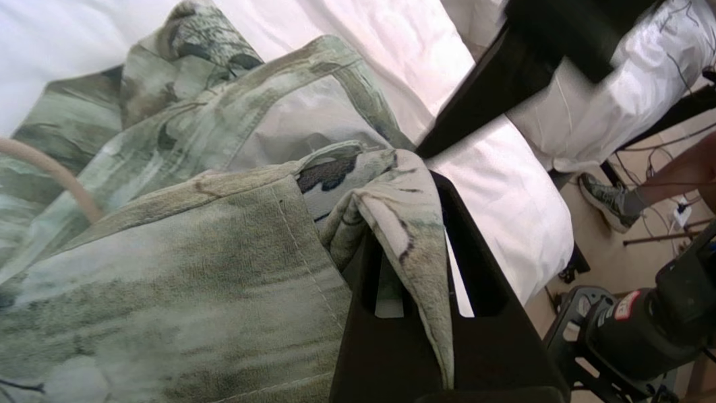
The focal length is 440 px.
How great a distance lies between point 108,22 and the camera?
36.8 cm

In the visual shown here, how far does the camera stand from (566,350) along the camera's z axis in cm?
48.8

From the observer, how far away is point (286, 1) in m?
0.430

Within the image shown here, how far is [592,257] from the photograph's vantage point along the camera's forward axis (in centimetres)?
161.7

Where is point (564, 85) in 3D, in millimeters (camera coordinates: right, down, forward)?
(471, -266, 985)

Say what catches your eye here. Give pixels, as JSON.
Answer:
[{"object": "shirt", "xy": [165, 274]}]

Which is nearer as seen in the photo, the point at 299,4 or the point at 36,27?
the point at 36,27

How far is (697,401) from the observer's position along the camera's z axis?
151.0cm

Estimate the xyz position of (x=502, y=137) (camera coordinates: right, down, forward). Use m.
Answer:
(0.174, -0.077, 0.526)

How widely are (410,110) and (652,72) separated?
33.30 inches

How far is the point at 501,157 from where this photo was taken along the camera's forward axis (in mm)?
505

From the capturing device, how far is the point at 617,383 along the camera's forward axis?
1.556 feet

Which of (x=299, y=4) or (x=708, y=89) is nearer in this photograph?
(x=299, y=4)

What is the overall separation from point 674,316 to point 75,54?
0.575m

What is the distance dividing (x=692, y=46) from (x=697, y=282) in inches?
42.41

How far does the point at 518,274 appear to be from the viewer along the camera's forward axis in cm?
48.3

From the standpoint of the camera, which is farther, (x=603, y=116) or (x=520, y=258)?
(x=603, y=116)

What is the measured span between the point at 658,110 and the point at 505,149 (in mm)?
783
